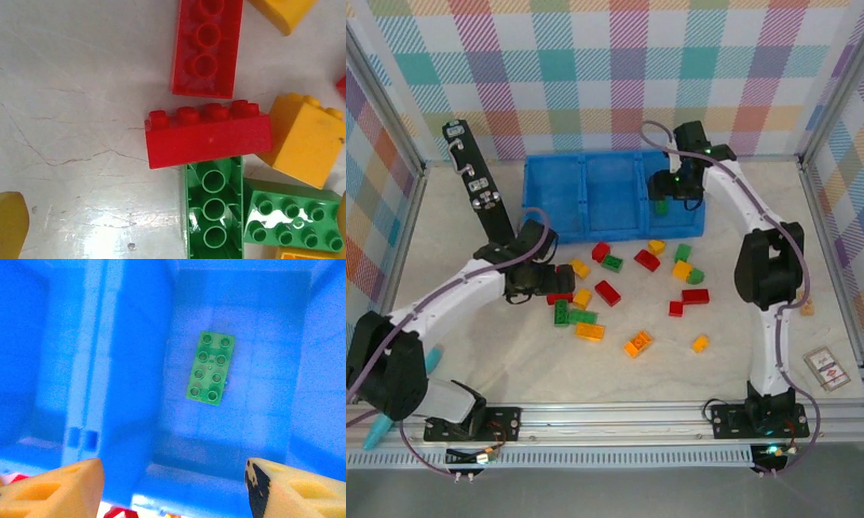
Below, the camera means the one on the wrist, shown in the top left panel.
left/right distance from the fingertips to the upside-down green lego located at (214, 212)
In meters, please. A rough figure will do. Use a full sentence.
The off-center distance of the upside-down green lego located at (214, 212) from the gripper centerline is 0.02 m right.
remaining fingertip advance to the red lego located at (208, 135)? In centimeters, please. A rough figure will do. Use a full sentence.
Ignoring sideways offset, the red lego located at (208, 135) is ahead of the fingertips along the gripper's axis by 6 cm.
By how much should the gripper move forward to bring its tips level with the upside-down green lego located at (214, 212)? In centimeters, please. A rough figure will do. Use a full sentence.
The gripper's remaining advance to be level with the upside-down green lego located at (214, 212) is 6 cm.
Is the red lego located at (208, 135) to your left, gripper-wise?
No.
